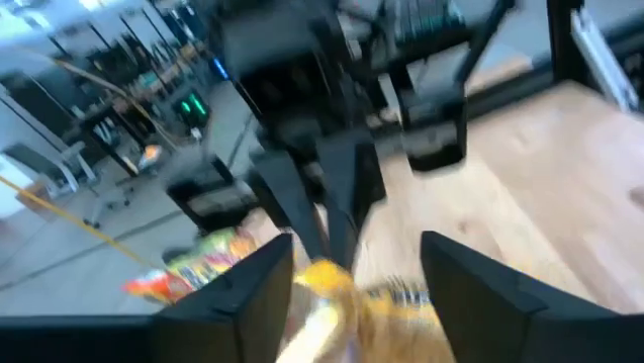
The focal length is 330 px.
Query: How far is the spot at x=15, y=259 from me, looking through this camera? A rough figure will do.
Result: About 396 centimetres.
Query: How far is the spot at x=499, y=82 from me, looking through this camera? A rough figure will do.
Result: About 59 centimetres.
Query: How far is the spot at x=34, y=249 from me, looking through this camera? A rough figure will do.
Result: About 396 centimetres.
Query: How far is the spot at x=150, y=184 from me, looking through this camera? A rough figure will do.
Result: About 391 centimetres.
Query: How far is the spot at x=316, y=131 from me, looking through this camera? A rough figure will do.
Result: About 20 centimetres.
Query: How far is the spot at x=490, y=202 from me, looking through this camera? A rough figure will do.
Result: About 42 centimetres.
